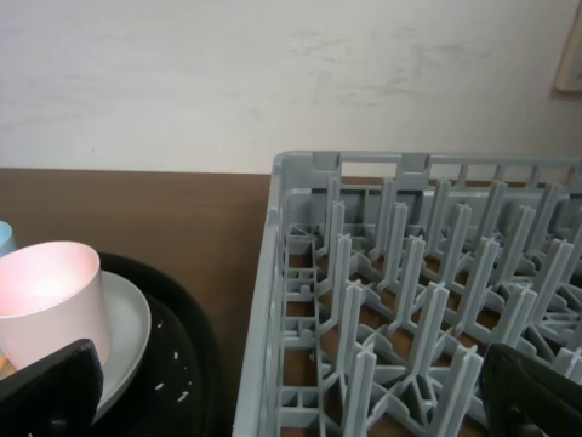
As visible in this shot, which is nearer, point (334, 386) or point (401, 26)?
point (334, 386)

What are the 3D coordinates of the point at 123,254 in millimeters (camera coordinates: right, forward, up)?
(-186, 433, -40)

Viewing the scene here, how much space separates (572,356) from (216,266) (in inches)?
12.33

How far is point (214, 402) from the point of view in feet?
0.837

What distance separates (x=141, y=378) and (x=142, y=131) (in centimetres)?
42.8

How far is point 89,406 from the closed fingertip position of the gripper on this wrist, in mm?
46

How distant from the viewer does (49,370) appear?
75 mm

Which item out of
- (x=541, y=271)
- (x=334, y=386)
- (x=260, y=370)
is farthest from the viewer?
(x=541, y=271)

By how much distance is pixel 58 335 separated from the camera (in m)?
0.236

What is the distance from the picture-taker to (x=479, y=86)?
0.560m

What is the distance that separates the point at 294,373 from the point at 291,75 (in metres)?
0.420

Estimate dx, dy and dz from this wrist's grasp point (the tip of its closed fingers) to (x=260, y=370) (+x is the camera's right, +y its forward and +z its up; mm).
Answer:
(-12, 80, -33)

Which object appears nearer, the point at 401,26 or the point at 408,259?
the point at 408,259

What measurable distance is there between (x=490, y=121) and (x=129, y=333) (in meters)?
0.555

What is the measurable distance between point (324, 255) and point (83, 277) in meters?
0.225

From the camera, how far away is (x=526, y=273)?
391mm

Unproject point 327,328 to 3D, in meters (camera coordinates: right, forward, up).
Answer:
(0.030, 0.316, -0.088)

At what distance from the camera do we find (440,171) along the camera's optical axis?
1.583ft

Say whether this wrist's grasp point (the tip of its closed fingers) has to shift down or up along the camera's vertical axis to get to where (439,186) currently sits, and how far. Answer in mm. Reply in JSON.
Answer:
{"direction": "up", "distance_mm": 68}

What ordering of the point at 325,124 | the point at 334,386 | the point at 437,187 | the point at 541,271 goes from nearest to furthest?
the point at 334,386 → the point at 541,271 → the point at 437,187 → the point at 325,124

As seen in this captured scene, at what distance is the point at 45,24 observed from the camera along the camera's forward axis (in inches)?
21.33

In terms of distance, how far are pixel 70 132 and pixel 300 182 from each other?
1.340 feet

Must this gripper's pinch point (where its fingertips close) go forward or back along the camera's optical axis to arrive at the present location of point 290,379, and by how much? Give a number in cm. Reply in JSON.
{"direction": "forward", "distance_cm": 18.7}

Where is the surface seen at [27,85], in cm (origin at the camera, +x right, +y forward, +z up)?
(-39.7, 58.1, 20.0)

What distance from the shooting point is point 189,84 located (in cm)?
57.2

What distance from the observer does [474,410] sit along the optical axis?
255mm

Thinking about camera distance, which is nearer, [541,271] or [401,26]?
[541,271]
